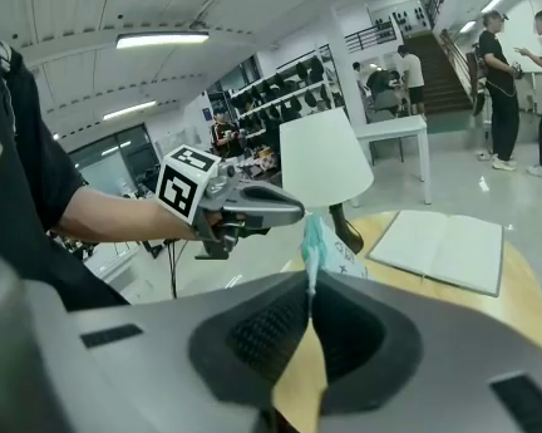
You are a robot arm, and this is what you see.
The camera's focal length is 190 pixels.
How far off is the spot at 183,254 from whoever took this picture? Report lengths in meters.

~2.472 meters

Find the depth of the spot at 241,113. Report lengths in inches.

~136.5 inches

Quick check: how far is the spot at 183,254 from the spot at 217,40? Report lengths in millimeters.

~3351 millimeters

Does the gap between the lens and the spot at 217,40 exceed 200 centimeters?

yep

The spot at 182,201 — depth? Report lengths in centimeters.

~23.7 centimeters

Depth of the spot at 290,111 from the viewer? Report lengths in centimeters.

~274.4 centimeters

